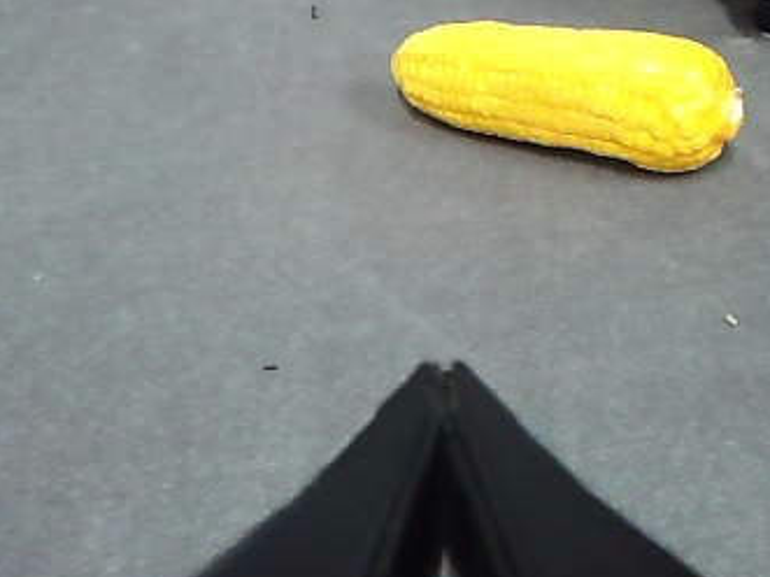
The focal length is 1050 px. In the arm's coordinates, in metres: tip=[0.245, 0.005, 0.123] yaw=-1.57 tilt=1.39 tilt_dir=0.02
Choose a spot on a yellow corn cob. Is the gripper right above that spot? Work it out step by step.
Yellow corn cob: at (568, 89)
Spot straight below the gripper: below the picture
Gap right in the picture ≈ 0.036 m
Gap up in the picture ≈ 0.233 m
Picture right, in the arm's axes = (cos(yaw), sin(yaw)) = (cos(-1.57), sin(-1.57)) = (0.001, -1.000)
Picture up, in the arm's axes = (-sin(yaw), cos(yaw)) = (1.000, 0.001)
Move = gap right · picture right + gap up · picture up = 0.036 · (0.001, -1.000) + 0.233 · (1.000, 0.001) = (0.233, -0.036) m
Target = tip + move = (0.245, 0.005) + (0.233, -0.036) = (0.478, -0.031) m
Length of the move = √(0.233² + (-0.036)²) = 0.236 m
Lined up (within 0.02 m)? 0.236 ≥ 0.02, so no
